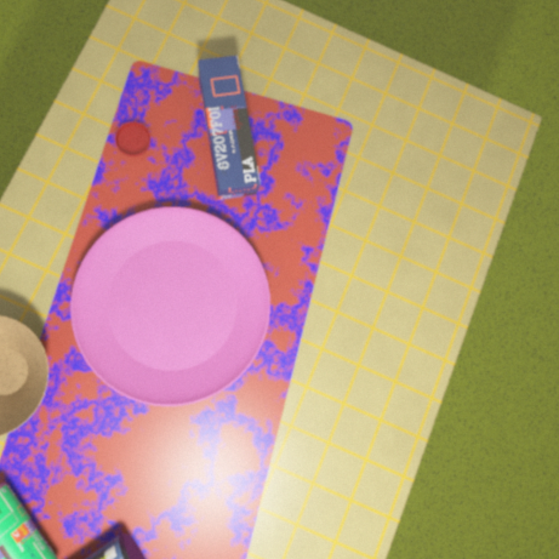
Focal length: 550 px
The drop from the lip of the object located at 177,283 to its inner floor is 2.3 centimetres.
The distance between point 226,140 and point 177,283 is 20.6 centimetres.
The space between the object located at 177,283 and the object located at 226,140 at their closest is 2.9 centimetres.
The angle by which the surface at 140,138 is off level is 0°.
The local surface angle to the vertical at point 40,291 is 90°.
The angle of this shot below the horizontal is 81°.
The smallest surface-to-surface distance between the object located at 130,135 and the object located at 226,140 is 8.0 centimetres.
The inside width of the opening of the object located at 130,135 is 4.7 centimetres.
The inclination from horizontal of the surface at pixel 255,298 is 27°.
